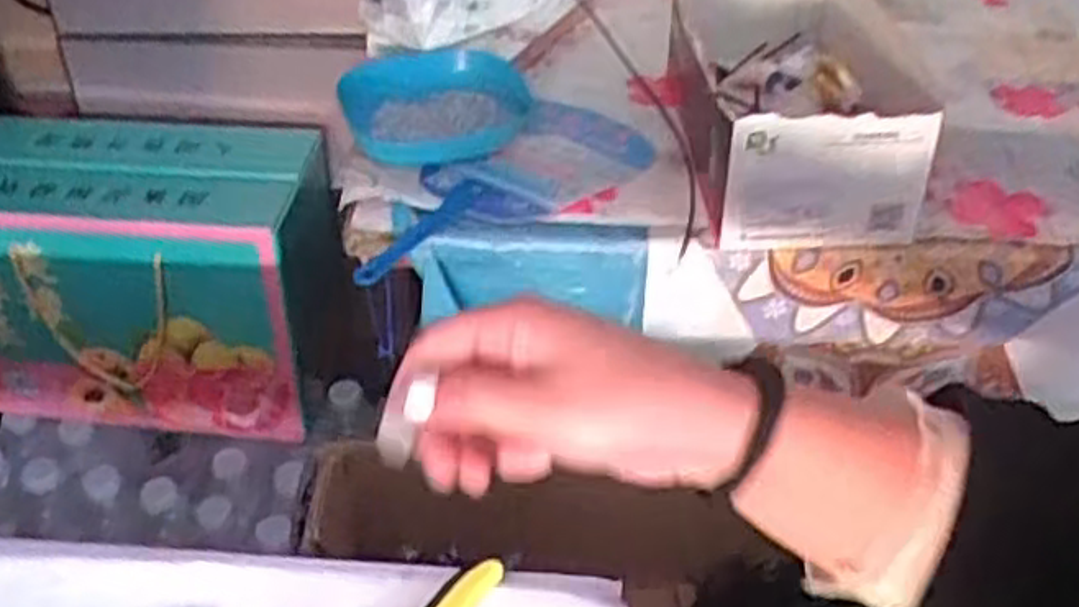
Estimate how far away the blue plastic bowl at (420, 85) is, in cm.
78.6
